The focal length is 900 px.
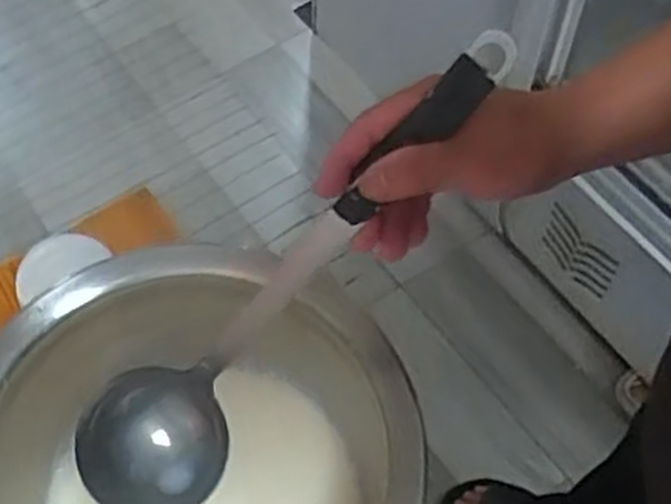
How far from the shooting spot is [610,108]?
18.67 inches

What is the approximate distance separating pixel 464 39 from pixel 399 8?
8.13 inches

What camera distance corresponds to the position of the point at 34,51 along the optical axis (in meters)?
1.795

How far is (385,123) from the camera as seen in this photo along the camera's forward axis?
0.473 m

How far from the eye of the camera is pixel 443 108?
1.499ft

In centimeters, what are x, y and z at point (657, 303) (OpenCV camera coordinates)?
(45.6, 7.4, 130.0)

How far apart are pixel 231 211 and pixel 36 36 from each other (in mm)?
582

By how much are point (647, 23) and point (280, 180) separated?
783mm

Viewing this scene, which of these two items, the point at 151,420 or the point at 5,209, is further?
the point at 5,209

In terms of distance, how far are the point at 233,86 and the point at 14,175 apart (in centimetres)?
46.2

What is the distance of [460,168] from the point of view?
46.3 centimetres

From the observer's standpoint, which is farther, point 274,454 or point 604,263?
point 604,263

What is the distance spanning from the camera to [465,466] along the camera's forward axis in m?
1.377

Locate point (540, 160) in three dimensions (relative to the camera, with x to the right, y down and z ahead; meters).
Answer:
(0.105, -0.047, 0.469)

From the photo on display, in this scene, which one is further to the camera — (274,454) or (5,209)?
(5,209)

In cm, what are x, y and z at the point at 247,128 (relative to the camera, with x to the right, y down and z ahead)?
(-17.2, -24.0, 174.7)

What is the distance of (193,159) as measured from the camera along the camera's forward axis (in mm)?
1686

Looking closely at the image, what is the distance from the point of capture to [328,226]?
1.618 ft

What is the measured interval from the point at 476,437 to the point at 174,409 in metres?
0.938

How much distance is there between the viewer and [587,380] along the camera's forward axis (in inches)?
59.20

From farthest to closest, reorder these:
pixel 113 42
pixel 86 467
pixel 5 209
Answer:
pixel 113 42, pixel 5 209, pixel 86 467

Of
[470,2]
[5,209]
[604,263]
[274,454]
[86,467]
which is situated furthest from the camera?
[470,2]

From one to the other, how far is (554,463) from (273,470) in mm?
850
